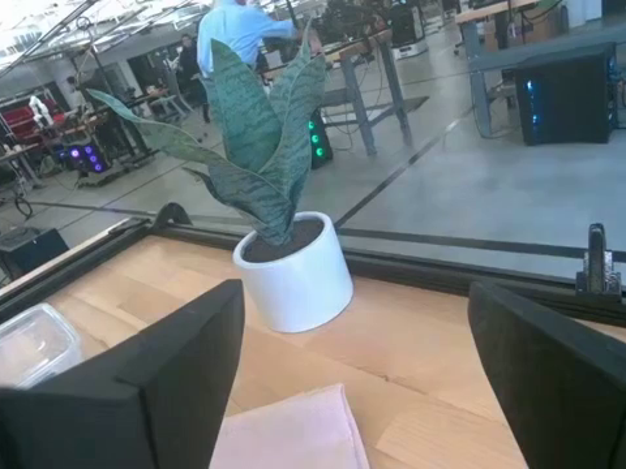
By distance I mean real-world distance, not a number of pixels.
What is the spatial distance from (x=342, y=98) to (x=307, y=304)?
3.124 m

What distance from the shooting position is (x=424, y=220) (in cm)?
230.3

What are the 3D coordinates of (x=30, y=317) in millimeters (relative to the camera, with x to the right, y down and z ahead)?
(-329, 97, 496)

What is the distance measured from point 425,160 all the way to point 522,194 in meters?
0.888

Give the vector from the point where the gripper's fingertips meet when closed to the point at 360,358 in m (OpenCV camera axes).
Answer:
(0.023, 0.077, 0.213)

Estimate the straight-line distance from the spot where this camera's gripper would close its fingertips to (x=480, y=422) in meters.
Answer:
0.182

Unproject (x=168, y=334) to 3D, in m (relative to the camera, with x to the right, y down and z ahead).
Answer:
(-0.024, 0.017, 0.072)

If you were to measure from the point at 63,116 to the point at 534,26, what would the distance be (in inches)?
151.36

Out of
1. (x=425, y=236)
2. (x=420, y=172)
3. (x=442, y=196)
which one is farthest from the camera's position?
(x=420, y=172)

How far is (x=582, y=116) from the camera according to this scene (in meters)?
2.488

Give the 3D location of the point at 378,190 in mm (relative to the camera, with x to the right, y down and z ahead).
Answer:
(442, -292, 2805)

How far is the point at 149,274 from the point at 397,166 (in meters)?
2.526

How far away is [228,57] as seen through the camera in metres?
0.284

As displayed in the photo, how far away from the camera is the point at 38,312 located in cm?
48.8

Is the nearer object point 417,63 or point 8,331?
point 8,331

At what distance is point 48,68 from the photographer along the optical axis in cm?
359.5

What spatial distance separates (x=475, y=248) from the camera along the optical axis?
1912mm

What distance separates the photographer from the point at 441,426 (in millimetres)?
249

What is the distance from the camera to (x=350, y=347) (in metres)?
0.336

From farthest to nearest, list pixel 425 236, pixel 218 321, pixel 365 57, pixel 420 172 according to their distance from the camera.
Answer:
pixel 365 57, pixel 420 172, pixel 425 236, pixel 218 321

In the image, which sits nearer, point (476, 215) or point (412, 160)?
point (476, 215)

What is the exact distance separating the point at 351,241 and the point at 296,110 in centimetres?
206.0

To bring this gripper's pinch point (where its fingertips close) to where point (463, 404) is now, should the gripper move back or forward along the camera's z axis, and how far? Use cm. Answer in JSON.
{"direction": "forward", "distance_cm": 14.8}

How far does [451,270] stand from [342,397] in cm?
16.1

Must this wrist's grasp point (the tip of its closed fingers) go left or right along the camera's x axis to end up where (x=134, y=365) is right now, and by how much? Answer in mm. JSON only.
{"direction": "left", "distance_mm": 39}

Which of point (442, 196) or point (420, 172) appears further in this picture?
point (420, 172)

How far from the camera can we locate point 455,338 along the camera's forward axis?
30.7 cm
